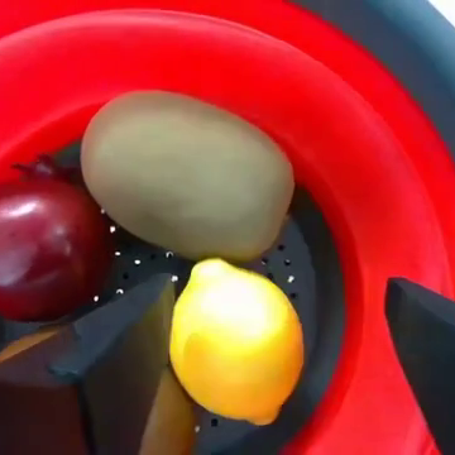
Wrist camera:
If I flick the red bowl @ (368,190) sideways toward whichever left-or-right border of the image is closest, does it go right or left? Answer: right
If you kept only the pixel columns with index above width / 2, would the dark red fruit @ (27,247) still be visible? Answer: no
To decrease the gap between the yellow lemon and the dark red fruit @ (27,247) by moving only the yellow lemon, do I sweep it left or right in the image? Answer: left
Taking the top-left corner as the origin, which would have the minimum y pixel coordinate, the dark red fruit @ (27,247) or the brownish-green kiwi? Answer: the brownish-green kiwi
